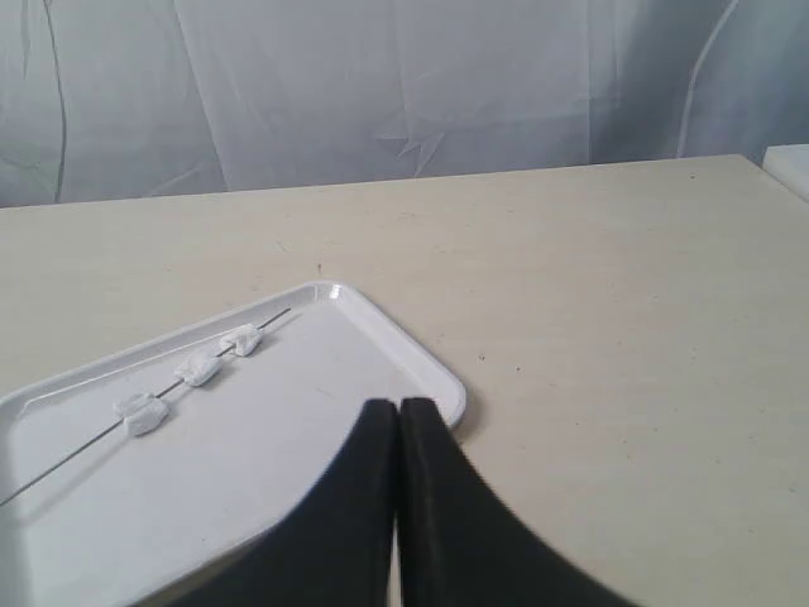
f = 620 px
Poking the white tray near 139,511 so it moves away from the image's vertical centre line: right or left side?
A: right
B: left
A

Would a small pan to the right move the thin metal skewer near 20,490 closer to the edge of the picture?
A: no
B: yes
B

I want to add a text label beside the thin metal skewer near 20,490 on its side facing the gripper. Should it go to the left or right of the thin metal skewer near 20,490?
A: left
B: right
B

Should a person facing the camera turn left to look at the white tray near 139,511?
A: yes
B: no
B

